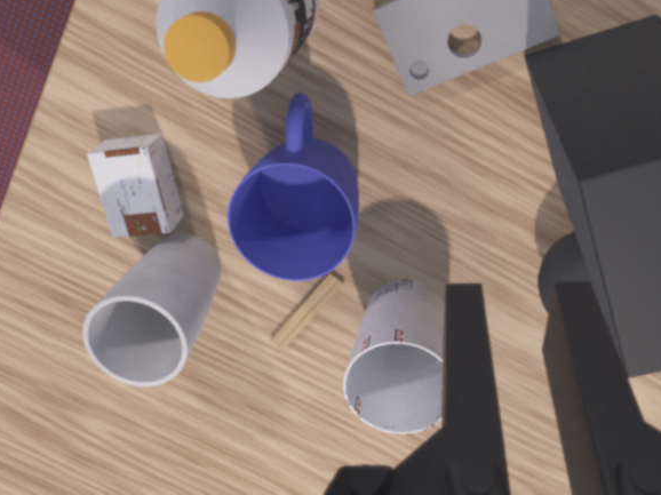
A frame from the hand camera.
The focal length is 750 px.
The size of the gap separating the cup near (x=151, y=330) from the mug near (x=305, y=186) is 4.3 cm.
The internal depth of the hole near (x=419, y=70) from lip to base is 0.3 cm.
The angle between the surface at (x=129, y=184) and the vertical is 90 deg.
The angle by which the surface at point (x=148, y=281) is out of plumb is 2 deg.
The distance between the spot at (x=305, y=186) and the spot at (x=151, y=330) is 14.4 cm.
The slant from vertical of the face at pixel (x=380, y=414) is 2 deg.
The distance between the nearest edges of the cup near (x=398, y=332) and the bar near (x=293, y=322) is 2.2 cm.
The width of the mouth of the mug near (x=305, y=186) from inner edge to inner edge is 7.5 cm.
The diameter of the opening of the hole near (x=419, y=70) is 1.2 cm.
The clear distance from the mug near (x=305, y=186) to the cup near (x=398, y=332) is 4.7 cm.
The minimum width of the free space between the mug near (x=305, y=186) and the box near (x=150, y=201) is 5.5 cm.
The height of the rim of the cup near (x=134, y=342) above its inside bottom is 9.8 cm.
